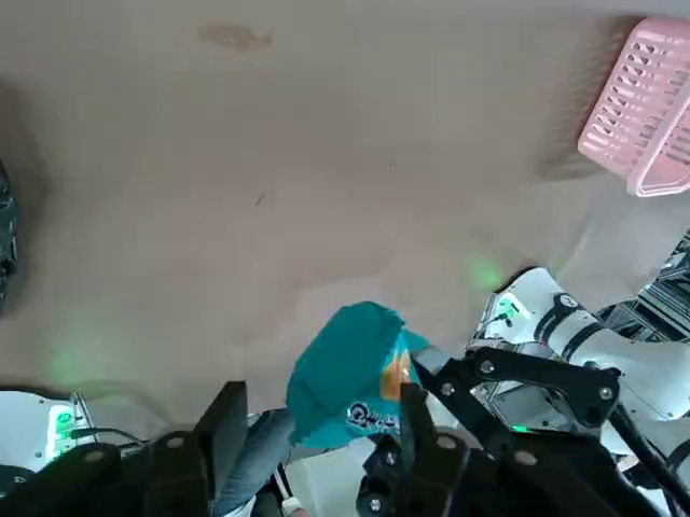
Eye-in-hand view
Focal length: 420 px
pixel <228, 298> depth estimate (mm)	650
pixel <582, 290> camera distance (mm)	1172
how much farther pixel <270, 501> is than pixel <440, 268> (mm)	923
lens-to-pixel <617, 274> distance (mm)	1206
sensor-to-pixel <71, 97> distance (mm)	411
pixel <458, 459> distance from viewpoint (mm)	99
